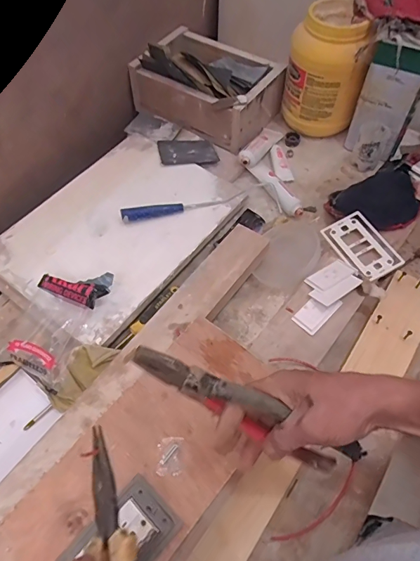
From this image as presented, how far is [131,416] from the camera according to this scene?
50.2 cm

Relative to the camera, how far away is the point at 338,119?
2.716 ft

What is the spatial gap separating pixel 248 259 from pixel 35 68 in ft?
1.702

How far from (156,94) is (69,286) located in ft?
1.647

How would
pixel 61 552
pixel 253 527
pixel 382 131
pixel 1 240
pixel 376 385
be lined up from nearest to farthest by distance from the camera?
pixel 376 385
pixel 61 552
pixel 253 527
pixel 1 240
pixel 382 131

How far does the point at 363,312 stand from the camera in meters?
0.668

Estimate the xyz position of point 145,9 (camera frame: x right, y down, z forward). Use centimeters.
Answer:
(-13.8, -57.4, 85.0)

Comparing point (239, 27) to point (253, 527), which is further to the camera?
point (239, 27)

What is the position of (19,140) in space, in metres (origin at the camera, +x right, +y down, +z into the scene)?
(-0.346, -0.254, 0.728)

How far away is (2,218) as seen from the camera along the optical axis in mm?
761

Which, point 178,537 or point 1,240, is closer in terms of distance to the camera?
point 178,537

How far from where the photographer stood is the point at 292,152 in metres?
0.864

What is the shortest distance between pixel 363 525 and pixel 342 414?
0.287 m

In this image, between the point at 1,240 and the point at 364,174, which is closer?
the point at 1,240

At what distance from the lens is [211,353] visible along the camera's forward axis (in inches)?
21.44

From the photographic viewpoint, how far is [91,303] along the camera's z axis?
1.951 feet

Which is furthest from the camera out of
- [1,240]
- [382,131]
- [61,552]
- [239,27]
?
[239,27]

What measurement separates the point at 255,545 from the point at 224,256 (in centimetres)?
39.7

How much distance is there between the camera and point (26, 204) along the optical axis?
2.610ft

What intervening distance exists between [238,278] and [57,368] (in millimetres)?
299

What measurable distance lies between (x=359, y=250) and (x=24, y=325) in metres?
0.564

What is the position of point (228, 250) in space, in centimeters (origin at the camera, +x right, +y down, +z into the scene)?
(3.0, -4.9, 65.5)

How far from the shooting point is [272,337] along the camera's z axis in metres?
0.580
